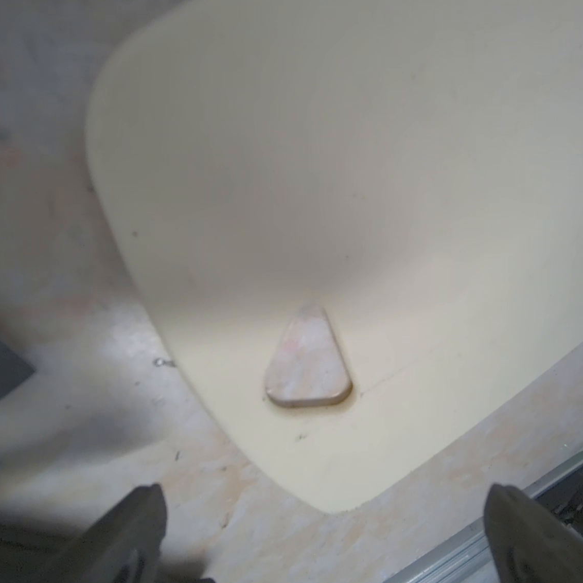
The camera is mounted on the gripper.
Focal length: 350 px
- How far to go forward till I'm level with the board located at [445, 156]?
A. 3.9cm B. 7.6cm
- A
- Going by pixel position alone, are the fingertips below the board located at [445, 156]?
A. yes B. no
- A
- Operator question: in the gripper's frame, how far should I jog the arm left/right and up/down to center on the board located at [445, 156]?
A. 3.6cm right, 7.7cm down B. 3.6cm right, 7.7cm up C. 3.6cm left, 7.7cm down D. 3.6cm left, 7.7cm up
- B
